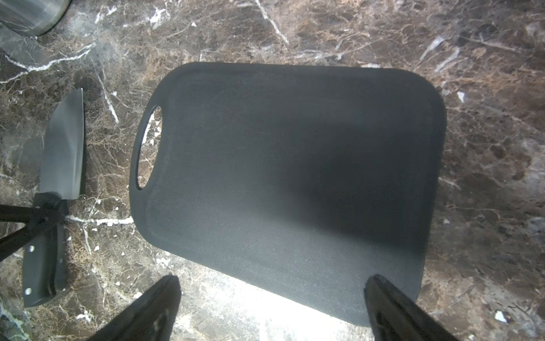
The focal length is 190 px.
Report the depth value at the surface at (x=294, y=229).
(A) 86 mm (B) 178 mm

B

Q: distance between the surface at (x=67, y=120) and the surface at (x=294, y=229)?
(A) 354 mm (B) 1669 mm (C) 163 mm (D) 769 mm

A

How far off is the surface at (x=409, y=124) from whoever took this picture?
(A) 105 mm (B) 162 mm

B

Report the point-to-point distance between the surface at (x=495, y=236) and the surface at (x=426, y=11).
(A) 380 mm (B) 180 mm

B

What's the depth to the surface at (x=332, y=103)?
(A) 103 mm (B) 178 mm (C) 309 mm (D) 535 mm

B

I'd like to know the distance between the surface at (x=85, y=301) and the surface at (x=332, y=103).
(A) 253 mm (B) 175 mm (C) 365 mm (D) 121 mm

C

